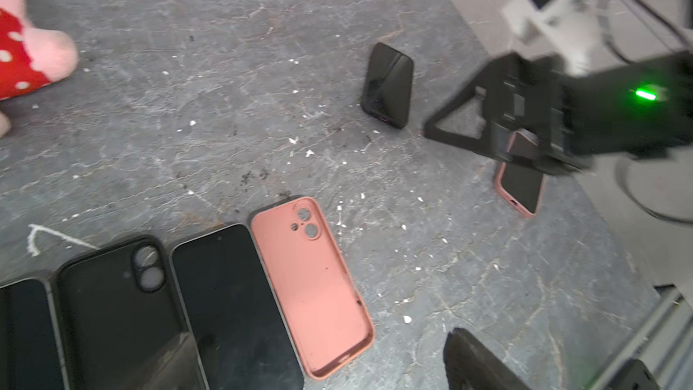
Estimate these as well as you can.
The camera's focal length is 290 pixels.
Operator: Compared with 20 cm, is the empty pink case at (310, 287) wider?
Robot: no
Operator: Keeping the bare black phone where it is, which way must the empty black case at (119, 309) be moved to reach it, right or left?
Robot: right
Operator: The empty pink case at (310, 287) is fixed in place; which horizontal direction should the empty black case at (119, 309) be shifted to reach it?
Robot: right
